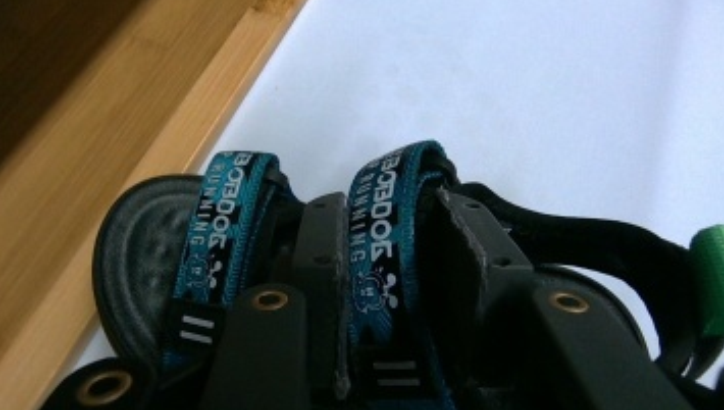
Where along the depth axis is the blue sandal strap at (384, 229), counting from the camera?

Maybe 3.4 inches.

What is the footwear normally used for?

Wearing on the feet

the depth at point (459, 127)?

Its depth is about 8.4 inches.

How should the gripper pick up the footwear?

Grip a strap firmly and lift slowly

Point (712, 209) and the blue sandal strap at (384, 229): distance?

It comes to 7.9 inches.

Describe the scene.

Dark footwear with printed blue-and-black straps sits on a plain white surface, with black gripper parts in front of it. A wooden edge runs along the left side. Part of a green object is visible at the right edge.

